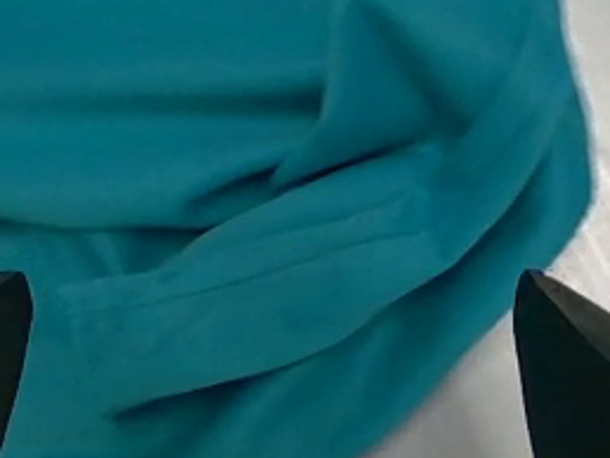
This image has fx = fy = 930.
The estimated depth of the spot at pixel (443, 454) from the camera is 0.286 metres.
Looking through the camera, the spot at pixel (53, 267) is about 0.288 metres away.
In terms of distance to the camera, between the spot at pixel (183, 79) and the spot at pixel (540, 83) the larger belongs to the spot at pixel (183, 79).
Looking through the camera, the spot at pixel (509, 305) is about 0.263 metres away.
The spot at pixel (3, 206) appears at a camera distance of 0.277 metres.
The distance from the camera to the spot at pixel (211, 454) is 0.281 metres.
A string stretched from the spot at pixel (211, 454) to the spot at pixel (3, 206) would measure 0.097 metres.
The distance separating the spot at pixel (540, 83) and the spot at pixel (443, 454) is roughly 0.118 metres.
